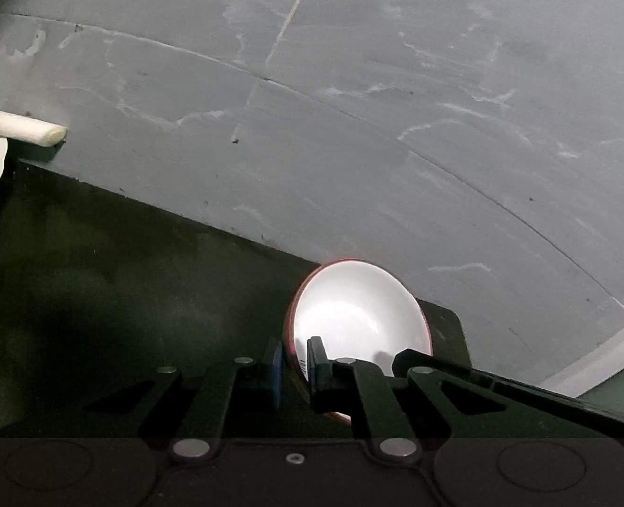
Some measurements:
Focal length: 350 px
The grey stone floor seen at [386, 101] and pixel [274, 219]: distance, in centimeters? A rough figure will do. Roughly 14 cm.
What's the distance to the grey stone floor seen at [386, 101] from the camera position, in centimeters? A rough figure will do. Roughly 23 cm.
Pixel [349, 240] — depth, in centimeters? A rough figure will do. Roughly 33 cm.
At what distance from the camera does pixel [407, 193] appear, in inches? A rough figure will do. Roughly 12 in.
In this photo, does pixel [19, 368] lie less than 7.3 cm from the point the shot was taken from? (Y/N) N.
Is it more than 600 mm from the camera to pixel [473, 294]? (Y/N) N.
